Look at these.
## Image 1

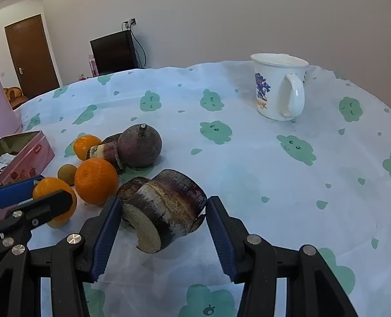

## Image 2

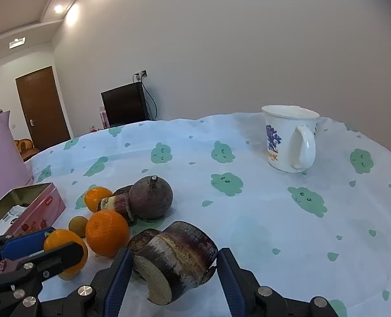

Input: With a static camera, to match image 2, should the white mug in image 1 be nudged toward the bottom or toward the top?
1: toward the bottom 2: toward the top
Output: 1
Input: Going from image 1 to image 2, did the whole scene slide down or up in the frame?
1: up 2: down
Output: 2
